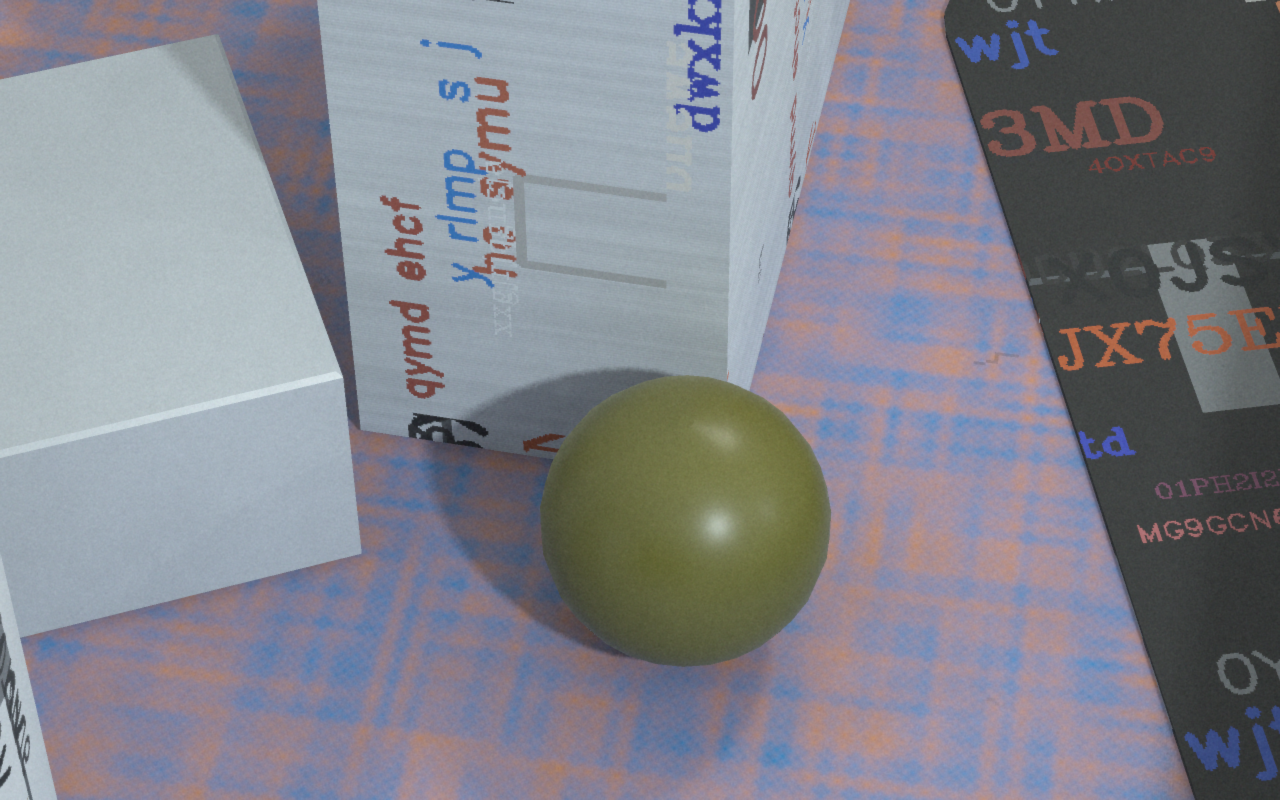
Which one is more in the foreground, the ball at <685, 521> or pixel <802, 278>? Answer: ball at <685, 521>
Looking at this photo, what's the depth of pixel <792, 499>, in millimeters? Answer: 460
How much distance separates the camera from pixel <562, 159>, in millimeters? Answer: 464
